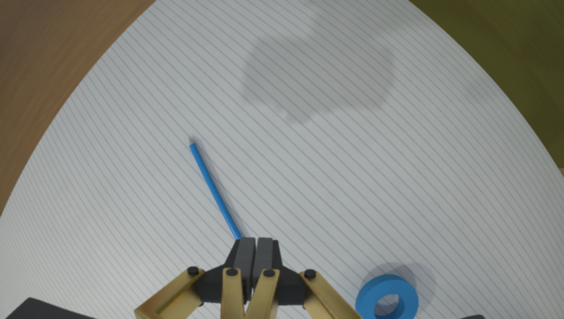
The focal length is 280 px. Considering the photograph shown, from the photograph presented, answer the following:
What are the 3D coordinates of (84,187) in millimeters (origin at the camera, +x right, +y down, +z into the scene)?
(-243, 34, 285)

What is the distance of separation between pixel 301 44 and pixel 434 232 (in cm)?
24.4

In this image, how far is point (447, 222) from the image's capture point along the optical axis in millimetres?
255

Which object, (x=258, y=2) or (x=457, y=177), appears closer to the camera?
(x=457, y=177)

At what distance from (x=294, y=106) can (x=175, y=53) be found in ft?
0.51

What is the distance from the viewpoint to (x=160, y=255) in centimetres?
27.0

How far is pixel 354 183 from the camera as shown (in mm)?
266

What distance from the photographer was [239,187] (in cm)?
27.3

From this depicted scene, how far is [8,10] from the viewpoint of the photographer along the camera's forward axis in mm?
1334

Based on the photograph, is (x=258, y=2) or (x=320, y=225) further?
(x=258, y=2)

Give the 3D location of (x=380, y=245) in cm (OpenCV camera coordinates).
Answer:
(9.7, 8.5, 25.8)

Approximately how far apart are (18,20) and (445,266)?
2712 mm

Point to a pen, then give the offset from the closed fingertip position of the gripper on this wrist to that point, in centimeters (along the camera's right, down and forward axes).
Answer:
(214, 190), offset (-5.4, -1.3, 13.6)

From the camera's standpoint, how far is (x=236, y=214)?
270mm

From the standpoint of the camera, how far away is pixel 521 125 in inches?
10.21

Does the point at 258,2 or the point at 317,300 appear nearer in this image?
the point at 317,300

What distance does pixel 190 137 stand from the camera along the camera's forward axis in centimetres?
28.2

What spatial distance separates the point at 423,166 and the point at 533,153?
0.17 m
